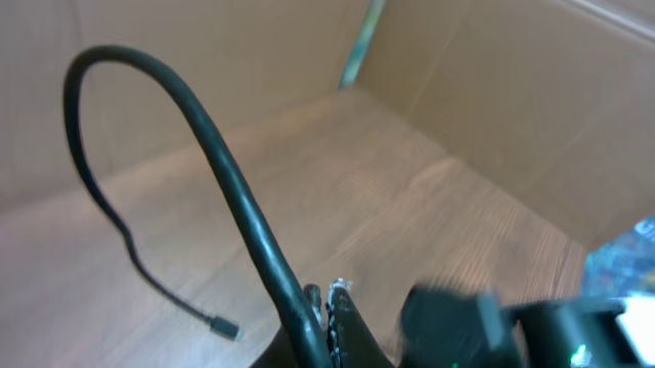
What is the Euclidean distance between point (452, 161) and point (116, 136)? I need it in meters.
around 0.809 meters
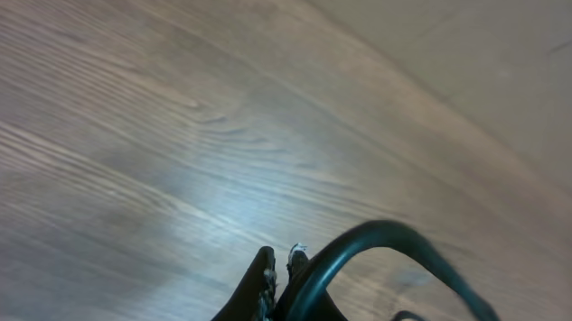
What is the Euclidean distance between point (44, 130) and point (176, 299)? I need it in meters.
around 0.235 meters
